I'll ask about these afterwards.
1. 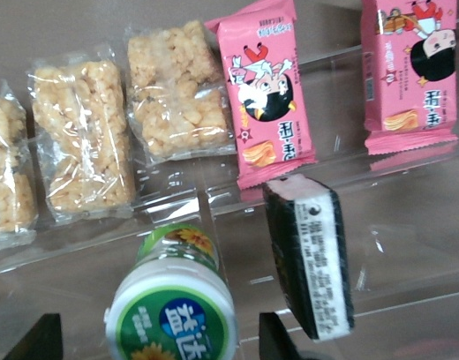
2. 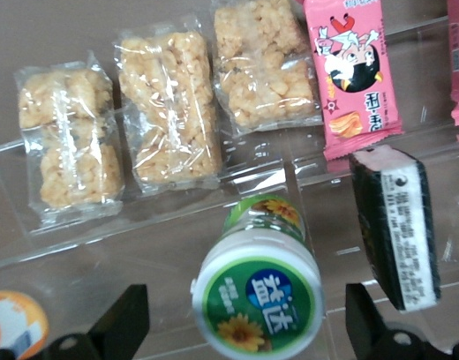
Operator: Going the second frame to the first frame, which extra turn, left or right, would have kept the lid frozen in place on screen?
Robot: left
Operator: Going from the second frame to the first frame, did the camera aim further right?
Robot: yes
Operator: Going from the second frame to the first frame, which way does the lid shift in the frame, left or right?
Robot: left
